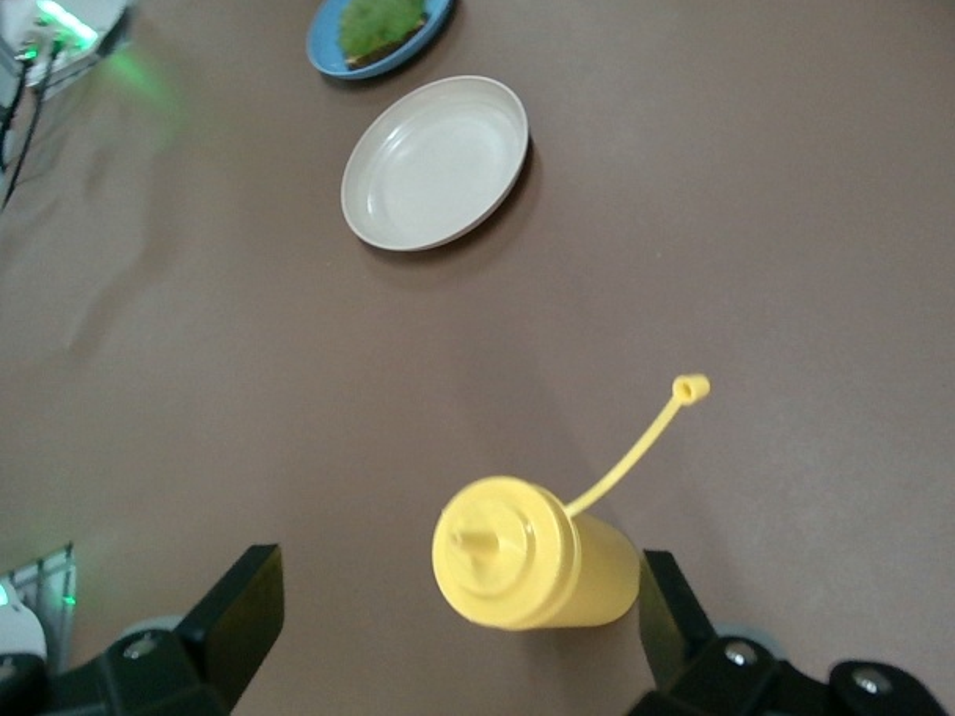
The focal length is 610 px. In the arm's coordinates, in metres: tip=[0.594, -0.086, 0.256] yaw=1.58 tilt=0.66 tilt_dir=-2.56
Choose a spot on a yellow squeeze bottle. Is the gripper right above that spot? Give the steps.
Yellow squeeze bottle: at (522, 562)
Where the gripper would land: (580, 580)
Offset right in the picture ≈ -0.016 m
Offset up in the picture ≈ 0.006 m
Picture right, in the arm's axes = (cos(yaw), sin(yaw)) = (cos(1.58), sin(1.58)) = (-0.009, 1.000)
Picture up, in the arm's axes = (-sin(yaw), cos(yaw)) = (-1.000, -0.009)
Move = offset right * picture right + offset up * picture up = -0.016 * (-0.009, 1.000) + 0.006 * (-1.000, -0.009) = (-0.006, -0.016) m
Goal = tip + move = (0.594, -0.086) + (-0.006, -0.016) = (0.588, -0.102) m
Length of the move = sqrt((-0.006)^2 + (-0.016)^2) = 0.017 m
Lined up (within 0.02 m)? 0.017 < 0.02, so yes
